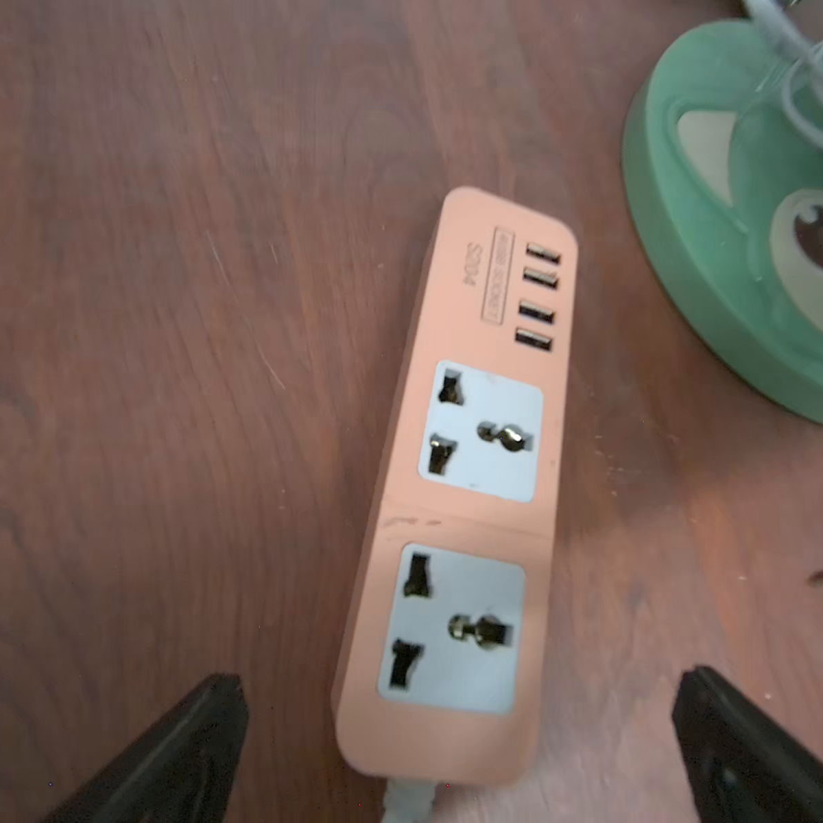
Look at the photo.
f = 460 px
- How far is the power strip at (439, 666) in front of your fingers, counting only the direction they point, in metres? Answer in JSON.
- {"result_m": 0.009}
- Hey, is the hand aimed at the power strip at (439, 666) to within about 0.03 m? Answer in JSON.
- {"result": true}
